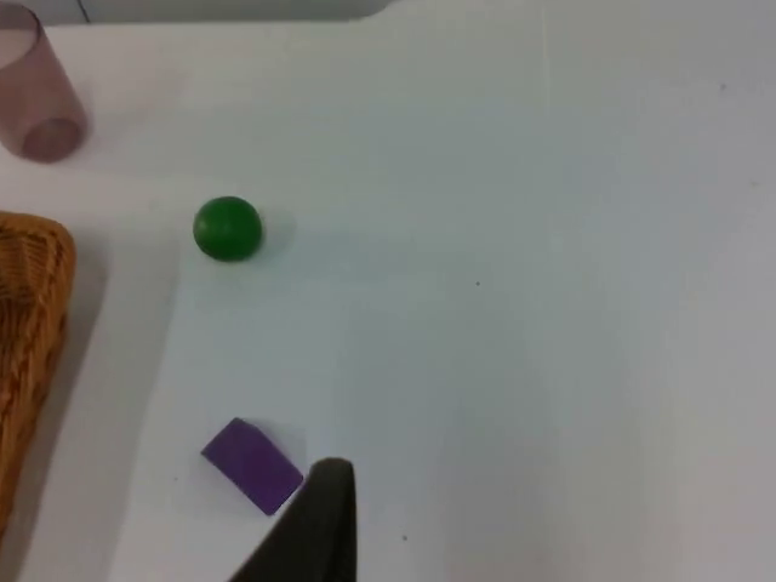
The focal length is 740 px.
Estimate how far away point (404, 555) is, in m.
0.41
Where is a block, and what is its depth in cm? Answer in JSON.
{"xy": [251, 464], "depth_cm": 41.7}
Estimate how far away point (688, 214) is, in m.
0.51
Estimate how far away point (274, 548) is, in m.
0.09
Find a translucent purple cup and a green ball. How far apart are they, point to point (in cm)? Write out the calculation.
Translucent purple cup: at (36, 115), depth ≈ 54.7 cm
Green ball: at (227, 229), depth ≈ 48.8 cm
Gap in the image plane ≈ 17.6 cm
Depth gap = 54.7 - 48.8 = 5.9 cm
Distance = sqrt(gap in the image plane^2 + depth gap^2) = sqrt(17.6^2 + 5.9^2) = 18.6 cm
